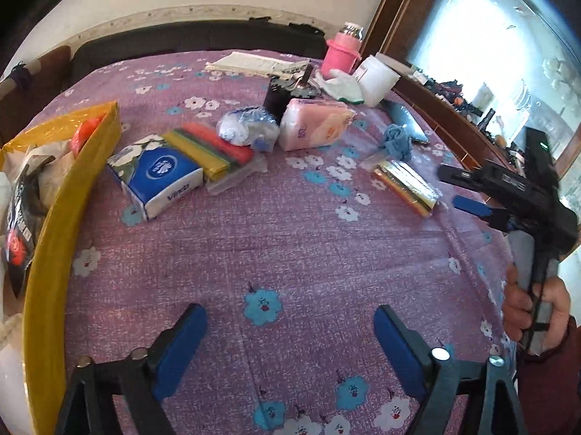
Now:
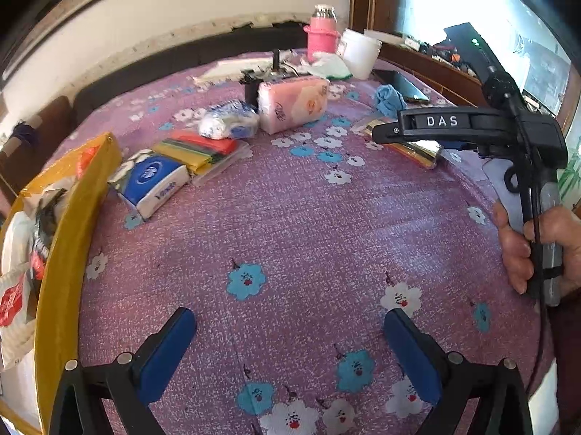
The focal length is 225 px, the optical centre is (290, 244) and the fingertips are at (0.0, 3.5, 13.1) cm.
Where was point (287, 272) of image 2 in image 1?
[301, 303]
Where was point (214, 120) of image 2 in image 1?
[239, 125]
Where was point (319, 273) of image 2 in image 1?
[328, 307]
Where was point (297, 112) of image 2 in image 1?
[317, 135]
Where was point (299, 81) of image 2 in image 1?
[328, 106]
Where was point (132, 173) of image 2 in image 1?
[140, 161]
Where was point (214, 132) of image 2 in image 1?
[236, 138]
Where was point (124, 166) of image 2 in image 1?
[129, 149]
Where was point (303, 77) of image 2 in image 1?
[331, 101]
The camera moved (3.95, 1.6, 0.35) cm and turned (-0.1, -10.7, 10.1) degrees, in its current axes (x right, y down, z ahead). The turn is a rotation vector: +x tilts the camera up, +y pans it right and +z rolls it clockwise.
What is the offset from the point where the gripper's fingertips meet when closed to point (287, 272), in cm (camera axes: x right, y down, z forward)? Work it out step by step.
Match in image 1: (301, 303)
Lens distortion: small
Corrected for the turn = (301, 303) rotated by (0.1, 10.7, -10.1) degrees = (354, 298)
Parallax in x = 354 - 287 = 67 px
Pixels from centre = 354 - 290 = 64 px
Depth = (focal length * move right - pixels from centre * move ahead) / parallax = (225 * 3.95 - 64 * 0.35) / 67 = (888.75 - 22.4) / 67 = 866.35 / 67 = 12.9 cm
Right of the camera = (x - centre x) * depth / focal length = (287 - 290) * 12.9 / 225 = -0.2 cm
Down from the camera = (y - centre y) * depth / focal length = (272 - 244) * 12.9 / 225 = 1.6 cm
Offset = (right, down, depth) - fingertips = (-0.2, 1.6, 12.9) - (0.0, 3.5, 13.1) = (-0.2, -1.9, -0.2) cm
If I closed now, would that point be between the fingertips? maybe
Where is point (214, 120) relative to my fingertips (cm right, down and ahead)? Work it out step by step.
Match in image 1: (239, 125)
Lens distortion: too large to triangulate
Depth by eye ≈ 17.1 cm
Right of the camera ≈ -6.8 cm
Down from the camera ≈ -11.1 cm
Offset = (right, down, depth) - fingertips = (-6.8, -11.1, 17.1) - (0.0, 3.5, 13.1) = (-6.8, -14.6, 4.0) cm
If I closed now, would that point be between the fingertips? no
